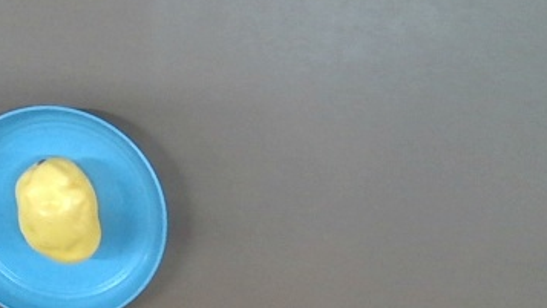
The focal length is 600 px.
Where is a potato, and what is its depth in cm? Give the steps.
Location: (58, 212)
Edges: (51, 159), (64, 262)
Span in the image = √((64 - 51)² + (262 - 159)²) = 104 px
Real span ≈ 8.6 cm
Depth = focal length × real span / span in the image = 600 × 8.6 / 104 = 49.6 cm
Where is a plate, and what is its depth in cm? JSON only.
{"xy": [134, 216], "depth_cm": 52.2}
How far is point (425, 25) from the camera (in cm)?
47.4
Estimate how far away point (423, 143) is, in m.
0.501
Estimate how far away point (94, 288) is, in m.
0.545
